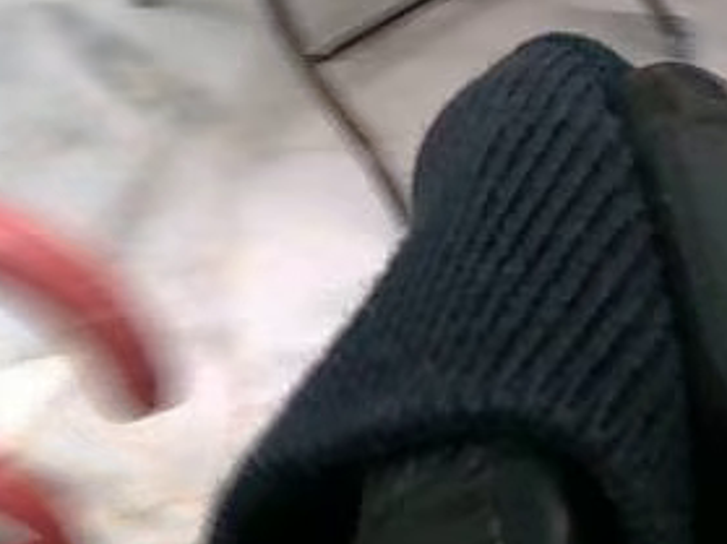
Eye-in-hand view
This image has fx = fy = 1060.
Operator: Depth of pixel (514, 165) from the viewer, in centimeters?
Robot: Relative to the camera, pixel (514, 165) sits at a depth of 7.5 centimeters.
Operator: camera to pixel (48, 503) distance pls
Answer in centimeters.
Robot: Pixel (48, 503) appears at a camera distance of 20.6 centimeters.
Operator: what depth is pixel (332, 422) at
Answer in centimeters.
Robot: The distance between the camera and pixel (332, 422) comes out to 8.3 centimeters.
